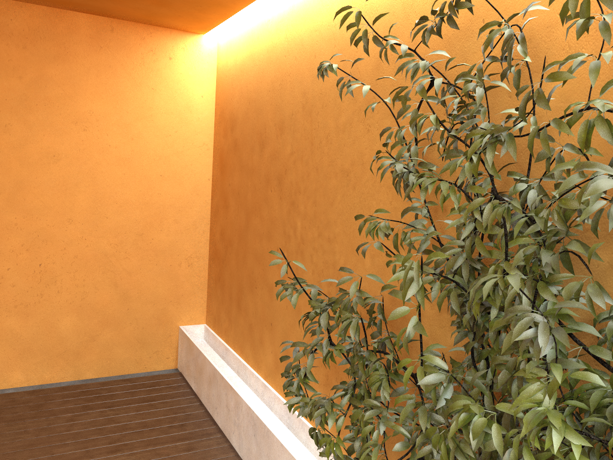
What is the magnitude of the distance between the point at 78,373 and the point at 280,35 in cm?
321

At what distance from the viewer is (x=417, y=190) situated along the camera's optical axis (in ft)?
7.50

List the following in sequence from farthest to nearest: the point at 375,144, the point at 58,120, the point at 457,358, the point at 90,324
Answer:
the point at 90,324 → the point at 58,120 → the point at 375,144 → the point at 457,358

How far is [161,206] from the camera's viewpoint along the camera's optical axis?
4.64 m

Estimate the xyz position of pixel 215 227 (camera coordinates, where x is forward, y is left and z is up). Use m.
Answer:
(4.73, 0.81, 0.02)

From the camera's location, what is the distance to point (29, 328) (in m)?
4.28

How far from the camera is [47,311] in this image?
4323 mm

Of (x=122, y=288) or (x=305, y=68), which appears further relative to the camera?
(x=122, y=288)

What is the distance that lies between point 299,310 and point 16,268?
7.95 feet

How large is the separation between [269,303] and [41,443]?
5.69 feet

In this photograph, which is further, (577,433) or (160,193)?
(160,193)

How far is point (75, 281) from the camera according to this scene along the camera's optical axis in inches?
173

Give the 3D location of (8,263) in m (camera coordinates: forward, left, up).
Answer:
(4.15, 2.33, -0.26)

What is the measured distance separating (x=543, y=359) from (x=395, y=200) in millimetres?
1114

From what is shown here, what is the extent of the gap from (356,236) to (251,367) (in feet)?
5.70

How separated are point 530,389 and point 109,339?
13.4 feet

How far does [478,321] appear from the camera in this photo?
153 centimetres

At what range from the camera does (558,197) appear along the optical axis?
1.37 metres

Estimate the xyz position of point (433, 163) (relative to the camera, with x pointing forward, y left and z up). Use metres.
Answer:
(2.20, -0.52, 0.27)

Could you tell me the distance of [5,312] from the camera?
4.19m

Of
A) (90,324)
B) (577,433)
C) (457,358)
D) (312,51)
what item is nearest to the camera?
(577,433)

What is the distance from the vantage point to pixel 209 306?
4.86 meters
